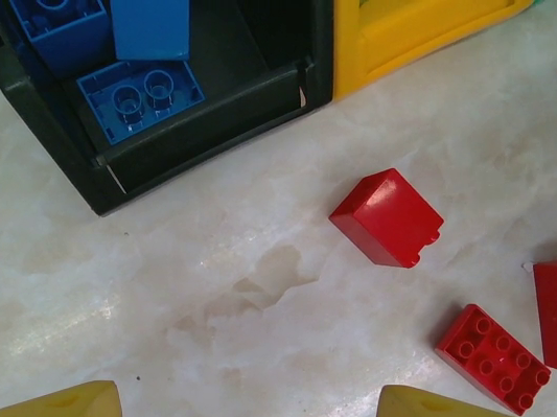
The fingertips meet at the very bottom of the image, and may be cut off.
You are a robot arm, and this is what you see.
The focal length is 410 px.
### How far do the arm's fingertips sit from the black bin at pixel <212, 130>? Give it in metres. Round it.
0.12 metres

